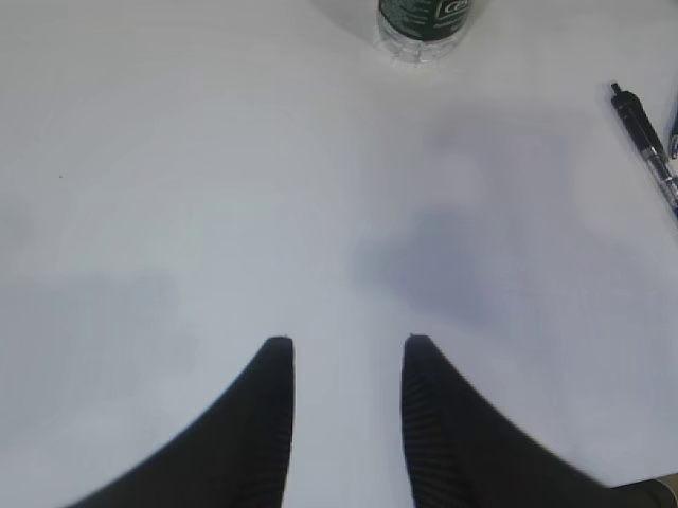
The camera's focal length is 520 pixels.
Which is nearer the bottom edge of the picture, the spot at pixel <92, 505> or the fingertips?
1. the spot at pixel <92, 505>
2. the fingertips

1. the spot at pixel <92, 505>

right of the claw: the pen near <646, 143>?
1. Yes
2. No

1. Yes

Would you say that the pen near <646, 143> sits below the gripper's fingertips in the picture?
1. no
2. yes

1. no

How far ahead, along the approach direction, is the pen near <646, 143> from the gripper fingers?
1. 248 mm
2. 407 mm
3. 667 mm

1. 248 mm

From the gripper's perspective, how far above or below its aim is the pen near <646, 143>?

up 5 mm

